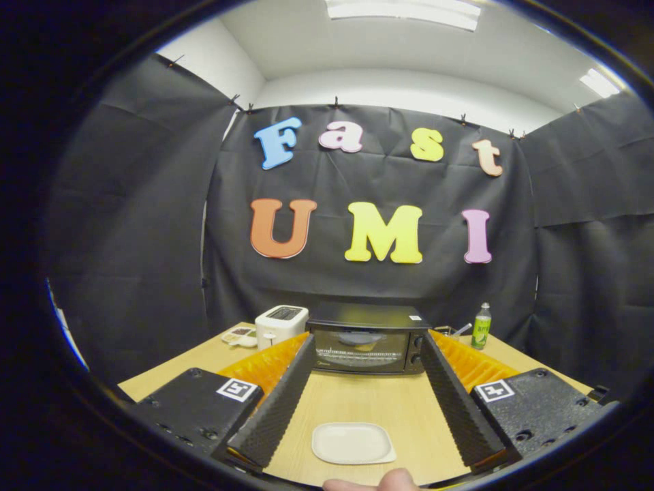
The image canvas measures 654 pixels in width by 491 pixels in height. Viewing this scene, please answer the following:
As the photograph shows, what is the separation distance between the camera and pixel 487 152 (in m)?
0.90

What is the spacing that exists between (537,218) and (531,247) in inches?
7.94

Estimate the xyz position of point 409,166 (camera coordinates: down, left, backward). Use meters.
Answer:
(-0.464, -0.397, -0.978)

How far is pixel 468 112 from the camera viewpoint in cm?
95.5

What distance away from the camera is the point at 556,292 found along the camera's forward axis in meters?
0.58

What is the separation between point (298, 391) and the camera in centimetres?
9.5

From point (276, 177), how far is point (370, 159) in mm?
479

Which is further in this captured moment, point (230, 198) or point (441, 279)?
point (230, 198)

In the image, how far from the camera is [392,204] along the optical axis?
3.179ft

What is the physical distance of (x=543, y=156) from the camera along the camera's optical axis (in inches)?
26.11

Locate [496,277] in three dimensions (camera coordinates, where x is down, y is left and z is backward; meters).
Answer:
(0.180, -0.815, -0.821)

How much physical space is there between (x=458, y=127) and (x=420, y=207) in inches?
27.75

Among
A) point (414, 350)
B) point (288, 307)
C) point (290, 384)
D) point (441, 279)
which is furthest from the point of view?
point (441, 279)

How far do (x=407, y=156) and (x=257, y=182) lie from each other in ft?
2.53

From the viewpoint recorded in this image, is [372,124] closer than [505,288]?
No

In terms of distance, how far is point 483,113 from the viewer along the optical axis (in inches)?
36.83

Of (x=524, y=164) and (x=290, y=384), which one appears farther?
(x=524, y=164)

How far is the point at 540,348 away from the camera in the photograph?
1.869ft

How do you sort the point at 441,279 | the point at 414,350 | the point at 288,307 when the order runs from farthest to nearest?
the point at 441,279 > the point at 288,307 > the point at 414,350

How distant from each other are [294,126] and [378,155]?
0.51 meters

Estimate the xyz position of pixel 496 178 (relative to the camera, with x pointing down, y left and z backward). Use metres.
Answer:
(-0.437, -0.892, -0.872)

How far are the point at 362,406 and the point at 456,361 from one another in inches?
17.69

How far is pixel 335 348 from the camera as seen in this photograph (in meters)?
0.52
